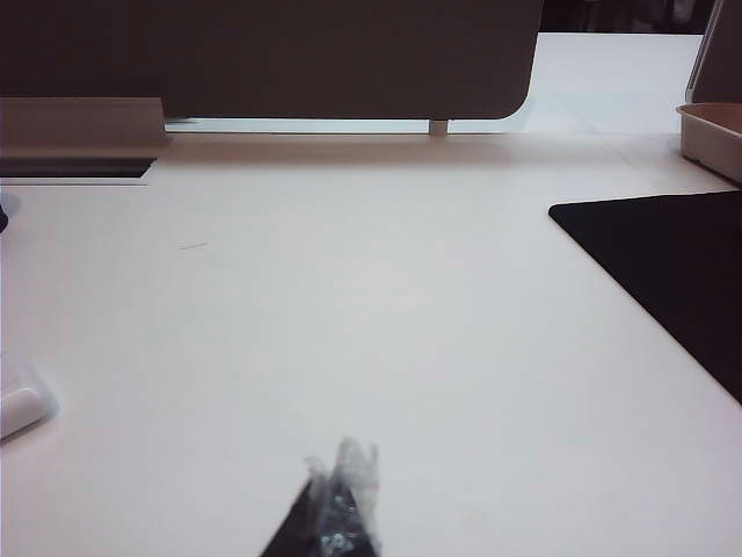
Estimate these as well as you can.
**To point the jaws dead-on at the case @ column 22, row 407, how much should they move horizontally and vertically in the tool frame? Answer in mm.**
left by 170 mm, down by 111 mm

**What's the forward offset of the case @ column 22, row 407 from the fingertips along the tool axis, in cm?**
about 12.4 cm

